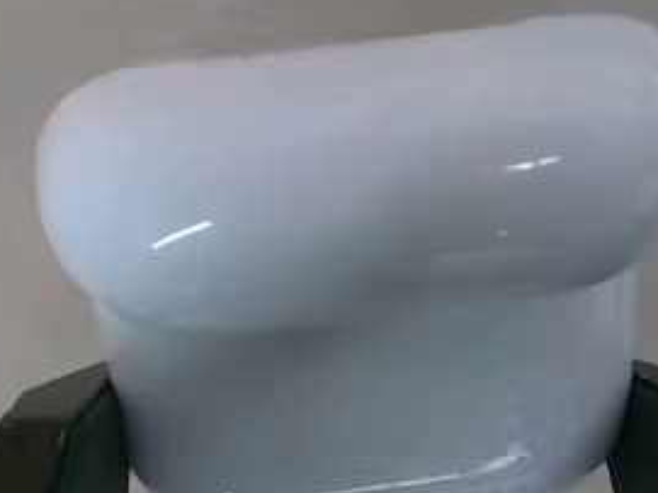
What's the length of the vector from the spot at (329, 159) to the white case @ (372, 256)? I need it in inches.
Roughly 0.3 inches.

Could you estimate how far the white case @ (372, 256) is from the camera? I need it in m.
Roughly 0.071 meters.

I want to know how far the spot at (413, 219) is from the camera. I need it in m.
Roughly 0.069 meters.

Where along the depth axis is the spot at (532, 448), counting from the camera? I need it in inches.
Roughly 3.5 inches.

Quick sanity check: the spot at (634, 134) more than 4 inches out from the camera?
No.

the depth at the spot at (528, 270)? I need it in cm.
Roughly 7.3 centimeters.

